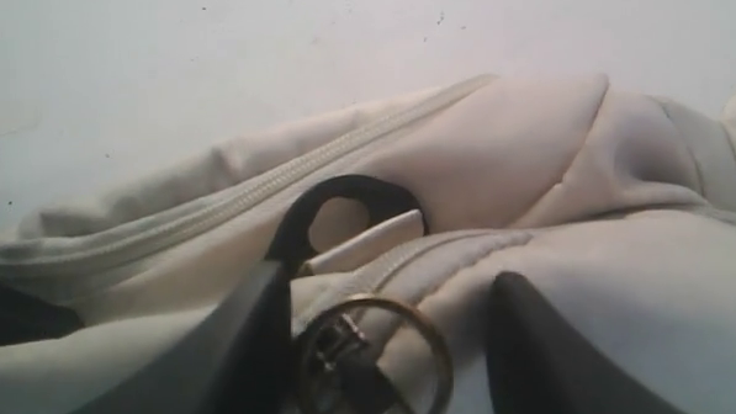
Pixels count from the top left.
<question>The bag seen at <634, 207> — how much sideways and how much up or down to line up?</question>
<answer>Right 6.0cm; up 0.7cm.</answer>
<question>Camera-to-bag seen at <634, 207> range?</question>
<answer>About 14.9cm.</answer>
